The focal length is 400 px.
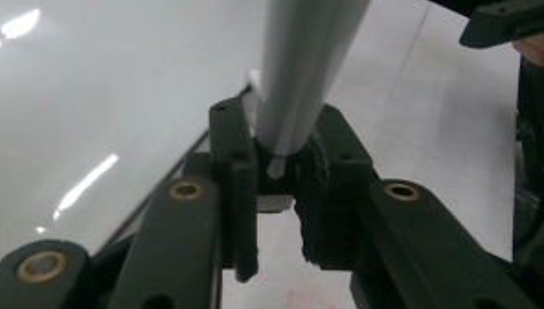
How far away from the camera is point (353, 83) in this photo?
0.329 meters

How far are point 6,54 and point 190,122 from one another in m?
0.085

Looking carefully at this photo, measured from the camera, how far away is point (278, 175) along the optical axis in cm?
10.3

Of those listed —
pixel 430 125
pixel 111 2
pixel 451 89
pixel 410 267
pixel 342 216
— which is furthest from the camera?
pixel 451 89

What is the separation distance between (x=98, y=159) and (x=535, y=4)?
0.718 feet

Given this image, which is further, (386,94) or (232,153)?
(386,94)

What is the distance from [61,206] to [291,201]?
9.0 cm

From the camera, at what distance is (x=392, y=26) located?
40.9 cm

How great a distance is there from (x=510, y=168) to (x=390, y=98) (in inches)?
4.14

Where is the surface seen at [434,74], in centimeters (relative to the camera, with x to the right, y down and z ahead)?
(14.7, -7.2, 37.5)

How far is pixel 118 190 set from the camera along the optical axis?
16.2 cm

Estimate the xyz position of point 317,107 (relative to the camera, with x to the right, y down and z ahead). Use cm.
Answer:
(0.9, -1.0, 8.5)

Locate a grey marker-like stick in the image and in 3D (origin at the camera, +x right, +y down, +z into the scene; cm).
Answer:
(306, 45), at (0.6, -1.8, 6.8)

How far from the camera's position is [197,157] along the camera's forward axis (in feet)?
0.320

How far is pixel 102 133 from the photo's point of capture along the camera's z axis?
0.526 feet

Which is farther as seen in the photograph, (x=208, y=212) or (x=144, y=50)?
(x=144, y=50)

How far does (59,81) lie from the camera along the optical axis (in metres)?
0.150

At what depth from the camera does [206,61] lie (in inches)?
8.47
